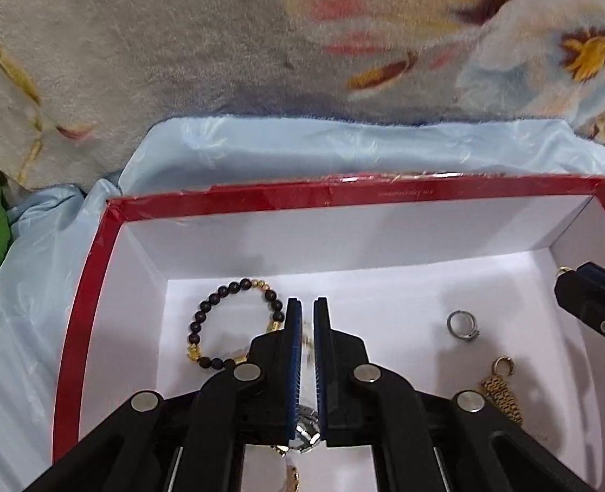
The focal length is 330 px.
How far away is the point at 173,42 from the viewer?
0.18m

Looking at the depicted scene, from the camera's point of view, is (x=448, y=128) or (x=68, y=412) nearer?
(x=68, y=412)

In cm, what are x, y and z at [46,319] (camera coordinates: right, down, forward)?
(-20.1, 6.3, 20.2)

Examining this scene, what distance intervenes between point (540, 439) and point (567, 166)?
0.25 metres

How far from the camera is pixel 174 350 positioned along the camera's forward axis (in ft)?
0.67

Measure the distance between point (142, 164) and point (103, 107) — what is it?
0.06 m

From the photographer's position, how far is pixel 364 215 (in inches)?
7.15

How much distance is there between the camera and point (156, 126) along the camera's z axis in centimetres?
22.6

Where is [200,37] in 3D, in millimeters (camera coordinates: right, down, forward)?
(-70, -139, 185)

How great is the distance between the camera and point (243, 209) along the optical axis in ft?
0.56

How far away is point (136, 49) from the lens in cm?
18.2

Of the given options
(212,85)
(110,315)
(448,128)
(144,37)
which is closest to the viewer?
(110,315)

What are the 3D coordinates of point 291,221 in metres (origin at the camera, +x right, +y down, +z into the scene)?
(-0.006, -0.013, 0.182)

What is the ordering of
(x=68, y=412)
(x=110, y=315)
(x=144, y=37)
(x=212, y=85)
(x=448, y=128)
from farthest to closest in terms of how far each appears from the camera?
(x=448, y=128) > (x=212, y=85) > (x=144, y=37) > (x=110, y=315) > (x=68, y=412)

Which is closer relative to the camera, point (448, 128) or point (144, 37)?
point (144, 37)

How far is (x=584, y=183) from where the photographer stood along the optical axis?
0.16 meters

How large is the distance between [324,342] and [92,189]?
0.864ft

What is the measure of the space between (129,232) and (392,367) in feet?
0.58

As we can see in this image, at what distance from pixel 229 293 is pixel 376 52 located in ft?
0.65

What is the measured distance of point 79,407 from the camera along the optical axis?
0.11 meters

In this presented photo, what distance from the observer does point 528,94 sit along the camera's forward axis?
0.23 meters

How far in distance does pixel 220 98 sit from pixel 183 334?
0.18 meters
